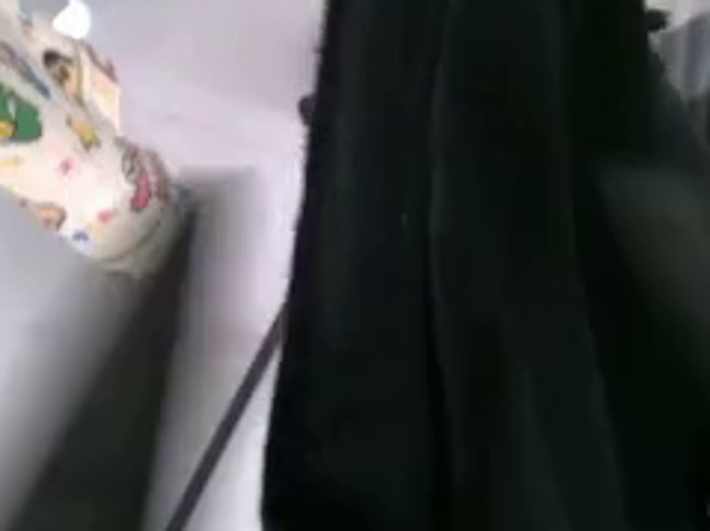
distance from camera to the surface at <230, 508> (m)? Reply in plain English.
The surface at <230, 508> sits about 1.18 meters away.
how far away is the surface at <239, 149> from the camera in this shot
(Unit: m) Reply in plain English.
About 1.39 meters.
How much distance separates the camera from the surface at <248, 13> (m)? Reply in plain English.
Close to 1.47 meters.
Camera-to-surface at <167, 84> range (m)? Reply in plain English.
It's roughly 1.45 meters from the lens.
